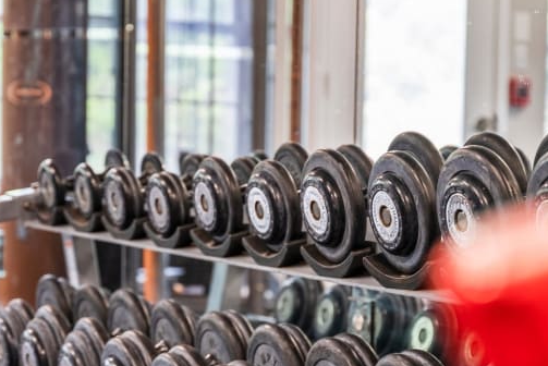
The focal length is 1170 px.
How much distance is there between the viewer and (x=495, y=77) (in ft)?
10.5

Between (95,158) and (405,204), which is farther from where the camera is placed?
(95,158)

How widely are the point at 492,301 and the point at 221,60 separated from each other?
3675 millimetres

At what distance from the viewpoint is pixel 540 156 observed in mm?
1909

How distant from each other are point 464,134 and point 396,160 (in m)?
1.39

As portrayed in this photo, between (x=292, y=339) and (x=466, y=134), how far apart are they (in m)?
1.09

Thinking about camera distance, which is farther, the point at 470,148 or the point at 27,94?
the point at 27,94

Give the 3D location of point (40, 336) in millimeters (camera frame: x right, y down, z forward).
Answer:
(-584, 384, 2947)

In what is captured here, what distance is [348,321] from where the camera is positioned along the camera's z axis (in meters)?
3.27

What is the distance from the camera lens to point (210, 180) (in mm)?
2450

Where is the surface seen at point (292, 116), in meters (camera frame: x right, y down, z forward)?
(0.06, -0.21, 3.71)

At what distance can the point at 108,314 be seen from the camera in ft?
9.88

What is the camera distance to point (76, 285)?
3545mm

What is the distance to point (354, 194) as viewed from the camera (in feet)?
6.82

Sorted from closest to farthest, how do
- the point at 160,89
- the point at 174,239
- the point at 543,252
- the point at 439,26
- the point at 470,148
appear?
the point at 543,252 < the point at 470,148 < the point at 174,239 < the point at 439,26 < the point at 160,89

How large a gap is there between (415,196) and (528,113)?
4.56ft

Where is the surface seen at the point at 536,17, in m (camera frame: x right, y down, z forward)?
(0.70, -0.44, 3.10)

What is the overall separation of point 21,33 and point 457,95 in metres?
1.84

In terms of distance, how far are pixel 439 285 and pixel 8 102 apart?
9.43 feet

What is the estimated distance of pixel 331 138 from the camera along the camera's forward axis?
134 inches

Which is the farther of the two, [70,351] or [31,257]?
[31,257]

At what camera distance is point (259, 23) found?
4071 millimetres

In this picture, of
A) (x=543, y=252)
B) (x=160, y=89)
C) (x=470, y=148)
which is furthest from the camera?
(x=160, y=89)
